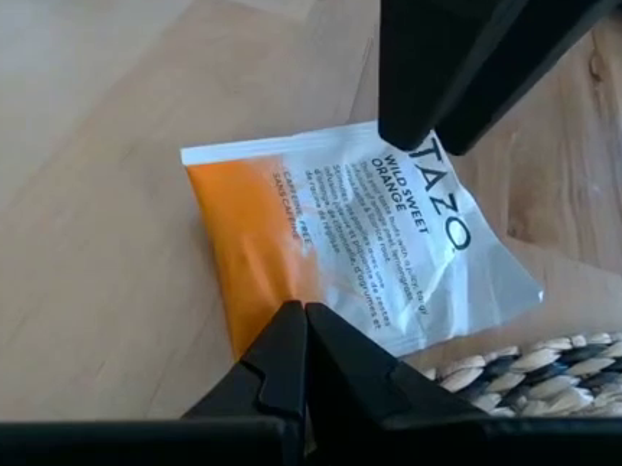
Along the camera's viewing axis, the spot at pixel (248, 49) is 14.5 cm out.
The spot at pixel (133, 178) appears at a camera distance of 10.8 cm.
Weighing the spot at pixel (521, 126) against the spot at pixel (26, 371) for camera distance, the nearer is the spot at pixel (26, 371).
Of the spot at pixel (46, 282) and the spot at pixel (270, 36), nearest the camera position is the spot at pixel (46, 282).
